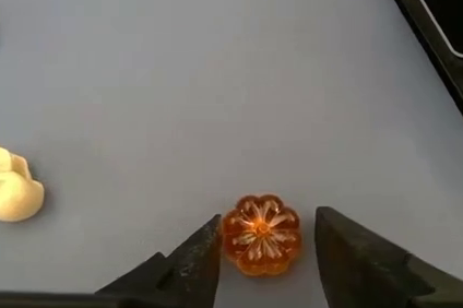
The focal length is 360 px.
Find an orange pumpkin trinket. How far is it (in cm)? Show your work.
Location: (259, 235)
Opposite edges: (262, 194), (262, 276)
Apparent span = 276 - 194 = 82 px
Real span ≈ 2.3 cm
Distance from the camera = focal length * real span / apparent span = 360 * 2.3 / 82 = 10.1 cm
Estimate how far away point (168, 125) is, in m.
0.122
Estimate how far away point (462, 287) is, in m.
0.061
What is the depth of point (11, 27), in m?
0.135
